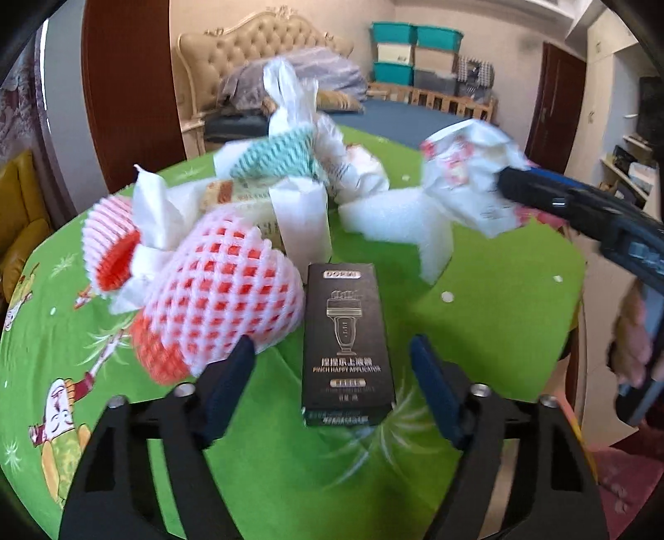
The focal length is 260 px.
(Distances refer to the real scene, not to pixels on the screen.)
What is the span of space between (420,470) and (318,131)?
277 millimetres

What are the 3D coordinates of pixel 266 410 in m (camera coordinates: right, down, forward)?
(-0.037, 0.076, 0.125)

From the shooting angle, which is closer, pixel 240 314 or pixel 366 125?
pixel 240 314

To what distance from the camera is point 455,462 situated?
0.101 meters

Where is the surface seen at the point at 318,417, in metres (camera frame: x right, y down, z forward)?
(-0.007, 0.062, 0.099)

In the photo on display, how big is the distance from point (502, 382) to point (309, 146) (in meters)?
0.224

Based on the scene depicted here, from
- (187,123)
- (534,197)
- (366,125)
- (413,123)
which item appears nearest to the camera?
(534,197)

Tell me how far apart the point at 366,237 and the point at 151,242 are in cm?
17.3

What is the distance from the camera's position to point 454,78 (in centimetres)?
217.6

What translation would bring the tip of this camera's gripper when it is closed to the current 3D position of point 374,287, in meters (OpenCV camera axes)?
(0.022, -0.028, 0.007)

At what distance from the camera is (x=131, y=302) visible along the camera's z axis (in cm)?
12.7

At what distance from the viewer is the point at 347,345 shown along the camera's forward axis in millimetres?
113

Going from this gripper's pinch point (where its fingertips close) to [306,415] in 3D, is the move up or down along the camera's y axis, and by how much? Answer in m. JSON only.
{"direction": "down", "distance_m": 0.024}

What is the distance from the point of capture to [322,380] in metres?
0.101

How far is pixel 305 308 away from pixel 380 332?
0.134 ft

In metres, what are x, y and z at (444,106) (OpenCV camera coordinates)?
(1.395, -2.109, 2.487)

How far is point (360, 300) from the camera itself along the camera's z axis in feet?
0.430

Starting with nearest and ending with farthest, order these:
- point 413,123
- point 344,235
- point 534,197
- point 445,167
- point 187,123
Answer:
point 534,197
point 445,167
point 344,235
point 413,123
point 187,123

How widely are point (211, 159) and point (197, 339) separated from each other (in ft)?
1.382

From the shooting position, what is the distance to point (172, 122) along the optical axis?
55.4 cm

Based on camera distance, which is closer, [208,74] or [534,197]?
[534,197]

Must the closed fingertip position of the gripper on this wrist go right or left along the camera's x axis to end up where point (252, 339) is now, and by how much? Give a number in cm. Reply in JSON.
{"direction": "left", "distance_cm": 3.9}

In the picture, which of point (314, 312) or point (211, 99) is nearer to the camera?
point (314, 312)

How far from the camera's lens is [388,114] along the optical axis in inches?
52.78

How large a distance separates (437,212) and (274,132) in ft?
0.531

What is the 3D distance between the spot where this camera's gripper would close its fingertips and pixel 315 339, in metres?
0.019

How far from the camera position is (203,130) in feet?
5.055
